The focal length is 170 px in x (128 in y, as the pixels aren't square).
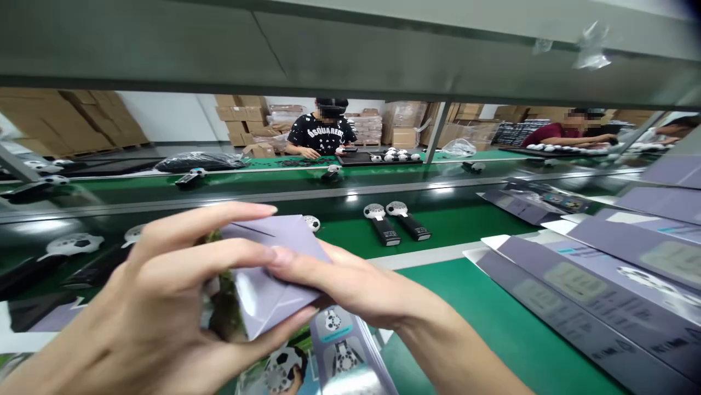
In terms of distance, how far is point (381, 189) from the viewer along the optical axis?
1.318 meters

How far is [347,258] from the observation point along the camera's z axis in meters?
0.138

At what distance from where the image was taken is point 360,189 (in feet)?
4.381

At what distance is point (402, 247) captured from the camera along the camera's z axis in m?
0.407

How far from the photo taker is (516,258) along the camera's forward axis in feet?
0.993

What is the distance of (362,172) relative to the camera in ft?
4.066

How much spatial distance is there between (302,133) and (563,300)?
143.6 cm

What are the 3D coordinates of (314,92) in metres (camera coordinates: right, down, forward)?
(-0.243, -0.786, 0.993)

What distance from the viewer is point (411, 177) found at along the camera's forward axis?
1249 millimetres

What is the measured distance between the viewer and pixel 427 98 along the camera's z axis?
95.6 centimetres

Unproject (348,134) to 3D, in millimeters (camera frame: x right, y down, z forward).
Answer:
(-63, -650, 1407)

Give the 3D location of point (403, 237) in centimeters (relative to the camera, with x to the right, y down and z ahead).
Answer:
(12.0, 14.1, 42.9)

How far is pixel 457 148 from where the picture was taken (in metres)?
1.436
